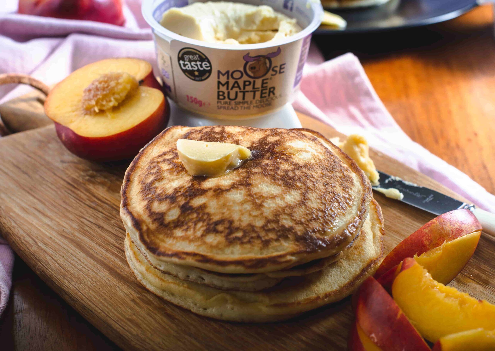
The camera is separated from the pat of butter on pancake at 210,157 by 28 cm.
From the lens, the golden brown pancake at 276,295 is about 27 cm away.
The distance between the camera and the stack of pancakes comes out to 27 cm.
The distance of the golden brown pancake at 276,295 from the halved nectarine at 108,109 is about 15 cm.
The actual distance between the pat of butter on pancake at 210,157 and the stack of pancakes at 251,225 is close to 4 cm.
